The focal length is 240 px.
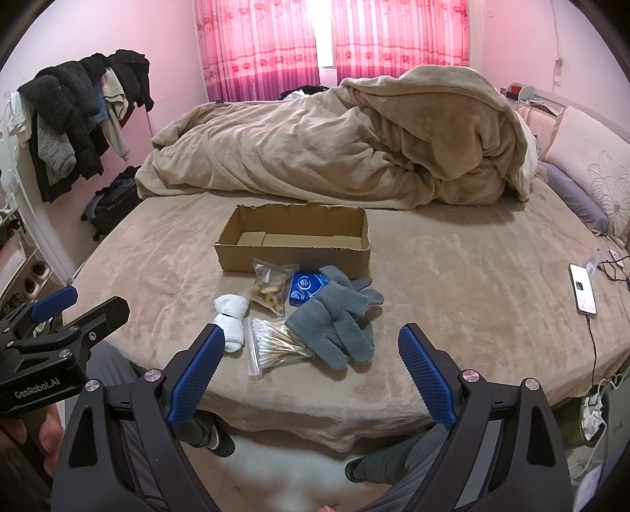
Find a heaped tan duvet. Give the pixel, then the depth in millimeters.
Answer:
[335, 145], 504 millimeters

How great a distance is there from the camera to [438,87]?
323 mm

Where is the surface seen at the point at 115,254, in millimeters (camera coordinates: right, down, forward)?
(-523, -11, 496)

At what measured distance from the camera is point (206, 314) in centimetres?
36.6

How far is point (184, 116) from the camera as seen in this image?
2.277 feet

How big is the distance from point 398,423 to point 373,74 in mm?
2909

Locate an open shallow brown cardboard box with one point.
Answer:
(295,244)

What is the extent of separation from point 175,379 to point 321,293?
251 mm

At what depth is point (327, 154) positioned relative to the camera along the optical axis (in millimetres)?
516

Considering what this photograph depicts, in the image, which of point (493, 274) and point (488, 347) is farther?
point (493, 274)

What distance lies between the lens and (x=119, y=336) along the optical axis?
33.8cm

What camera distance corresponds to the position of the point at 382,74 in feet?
6.647

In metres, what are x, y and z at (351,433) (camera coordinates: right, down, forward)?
(0.063, 0.277, 0.309)

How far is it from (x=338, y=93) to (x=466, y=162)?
1.435 feet

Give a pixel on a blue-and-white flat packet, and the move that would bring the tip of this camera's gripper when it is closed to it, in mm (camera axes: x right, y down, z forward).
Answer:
(305, 287), offset (-10, 8, 241)

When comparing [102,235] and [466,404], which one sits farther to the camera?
[102,235]

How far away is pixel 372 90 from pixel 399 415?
625mm

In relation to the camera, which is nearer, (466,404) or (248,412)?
(466,404)

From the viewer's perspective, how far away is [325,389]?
0.946 ft

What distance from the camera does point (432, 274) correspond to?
399 mm
